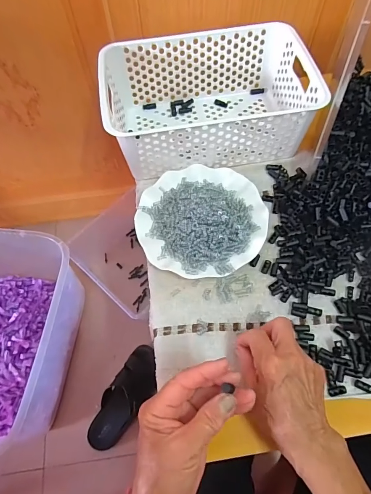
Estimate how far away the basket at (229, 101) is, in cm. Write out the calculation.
Endpoints: (102, 117), (328, 85)
Real size ~ 36.4 cm
Size in pixels = sqrt((328 - 102)**2 + (117 - 85)**2) = 228 px
Focal length ~ 330 px
Distance from the camera = focal length * real size / size in pixels = 330 * 36.4 / 228 = 52.7 cm
